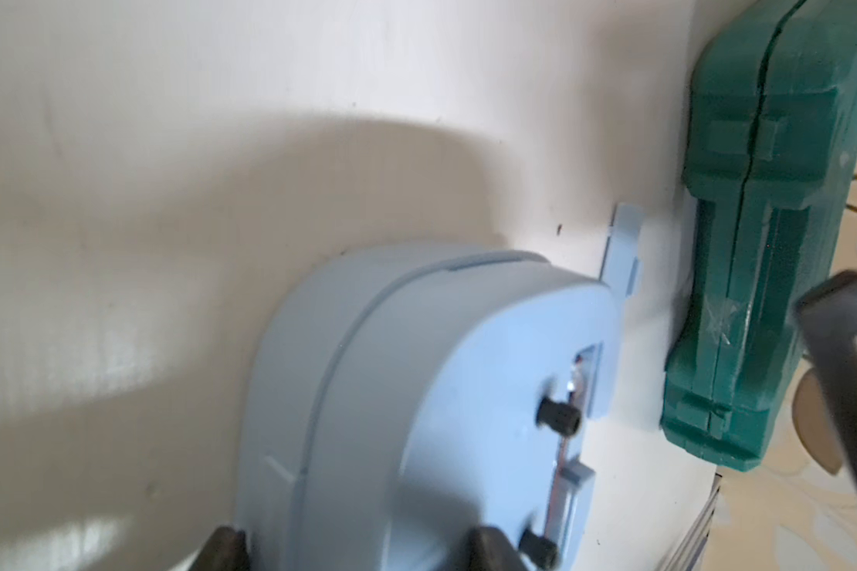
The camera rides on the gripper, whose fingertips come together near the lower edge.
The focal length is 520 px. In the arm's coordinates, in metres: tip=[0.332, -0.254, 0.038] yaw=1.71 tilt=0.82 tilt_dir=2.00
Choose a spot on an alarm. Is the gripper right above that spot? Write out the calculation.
Alarm: at (420, 376)
Where the gripper would land: (358, 554)
Error right in the image ≈ 0.000 m
Error up in the image ≈ 0.037 m
Image right, in the arm's axes = (cos(yaw), sin(yaw)) = (cos(1.71), sin(1.71)) = (-0.139, 0.990)
Image up, in the arm's axes = (-sin(yaw), cos(yaw)) = (-0.990, -0.139)
Move = error right × image right + error up × image up = 0.000 × (-0.139, 0.990) + 0.037 × (-0.990, -0.139) = (-0.037, -0.005) m
Target = tip + move = (0.332, -0.254) + (-0.037, -0.005) = (0.295, -0.259) m
Distance to move = √((-0.037)² + (-0.005)²) = 0.037 m
Lined up (within 0.02 m)? 0.037 ≥ 0.02, so no
